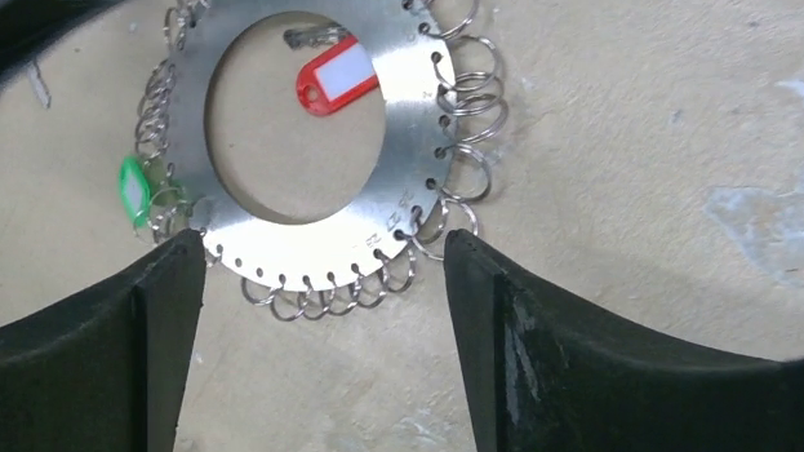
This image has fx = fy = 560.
Turned a quarter turn counterclockwise, would the green tag at column 132, row 177 sit above the red-tagged key at column 337, row 78 in the picture?
no

If the photo were rotated 180 degrees, would the red-tagged key at column 337, row 78 be to the left or right of the green tag at column 132, row 177?
left

If y coordinates were measured upward from the bottom edge of the photo, which of the green tag at column 132, row 177 or the red-tagged key at column 337, row 78 would have the larger y?
the red-tagged key

